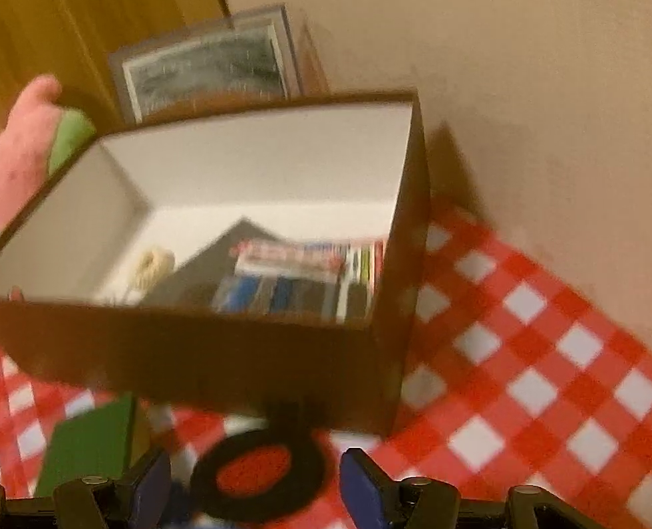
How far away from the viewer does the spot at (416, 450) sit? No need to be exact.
29 centimeters

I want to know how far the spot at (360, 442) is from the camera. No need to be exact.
30 centimeters

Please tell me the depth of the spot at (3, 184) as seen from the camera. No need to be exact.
48 centimeters

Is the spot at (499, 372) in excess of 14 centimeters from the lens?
yes

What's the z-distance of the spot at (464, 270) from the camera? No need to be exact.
39 centimeters

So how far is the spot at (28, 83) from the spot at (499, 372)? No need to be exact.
63 centimeters

